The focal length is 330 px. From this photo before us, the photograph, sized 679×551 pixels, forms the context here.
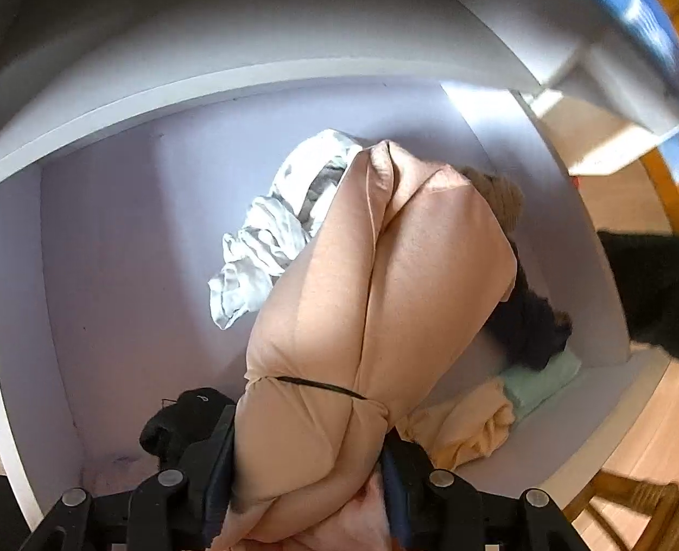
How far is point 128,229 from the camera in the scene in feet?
0.582

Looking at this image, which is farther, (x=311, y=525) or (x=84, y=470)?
(x=84, y=470)

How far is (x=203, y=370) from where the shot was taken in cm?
17.0

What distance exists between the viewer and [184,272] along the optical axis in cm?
18.0

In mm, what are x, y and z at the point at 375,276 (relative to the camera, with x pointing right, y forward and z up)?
(11, 101, 0)

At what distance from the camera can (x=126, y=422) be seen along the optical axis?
15.0 centimetres

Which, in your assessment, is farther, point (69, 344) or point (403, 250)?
point (69, 344)

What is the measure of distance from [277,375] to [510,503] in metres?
0.076

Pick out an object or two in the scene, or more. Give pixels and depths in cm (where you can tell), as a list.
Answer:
- yellow cloth (470,425)
- white crumpled cloth (264,251)
- lilac drawer (112,273): 16.8 cm
- peach-coloured garment (388,284): 10.0 cm
- mint cloth (543,382)

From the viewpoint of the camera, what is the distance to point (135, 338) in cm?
16.3

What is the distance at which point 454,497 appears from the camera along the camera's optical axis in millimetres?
63

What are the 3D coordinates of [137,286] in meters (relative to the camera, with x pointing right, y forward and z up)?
(-0.118, 0.171, -0.003)

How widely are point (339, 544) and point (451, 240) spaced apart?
10.5 centimetres

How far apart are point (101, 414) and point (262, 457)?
0.140m

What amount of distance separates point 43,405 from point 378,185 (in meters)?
0.199

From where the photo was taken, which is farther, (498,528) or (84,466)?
(84,466)

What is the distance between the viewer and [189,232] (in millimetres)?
187

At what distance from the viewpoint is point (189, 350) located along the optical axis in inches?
6.70
